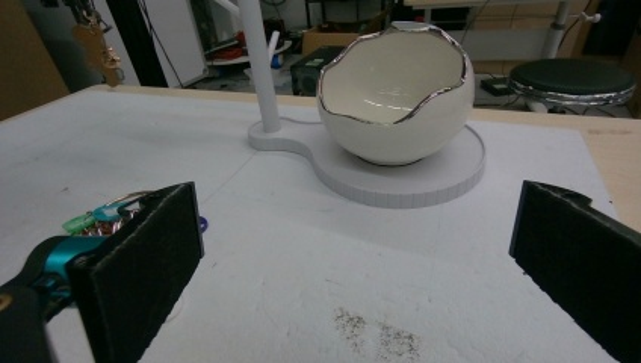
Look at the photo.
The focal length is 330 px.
Q: Find the depth of the spot at <362, 248>. Give it in millimeters. Reply in plain English.
A: About 241 mm from the camera.
Q: What distance separates the matt white stand at pixel <424, 182> from the camera (millimeters)? Reply in plain English.
A: It's about 276 mm away.
Q: Give me the depth of the glossy white eggshell-shaped bowl at pixel <393, 94>. Give it in millimeters. Reply in plain English.
A: Depth: 332 mm.
Q: Say how much deeper the spot at <505, 20> sits than the spot at <470, 150>. Give it in millimeters. Reply in plain English.
A: The gap is 1394 mm.
Q: Need depth of the spot at <278, 254> from the camera. Give it in millimeters. Reply in plain English.
A: I'd say 242 mm.
Q: What depth does the camera see the spot at <23, 214> at (millimeters)? Reply in plain English.
A: It's roughly 314 mm from the lens.
Q: What's the depth to the spot at <294, 235> (millimeters)? Reply in plain English.
A: The camera is 257 mm from the spot at <294, 235>.
Q: depth from camera for the spot at <538, 145>
Give it in millimeters. Reply in plain English.
A: Roughly 329 mm.
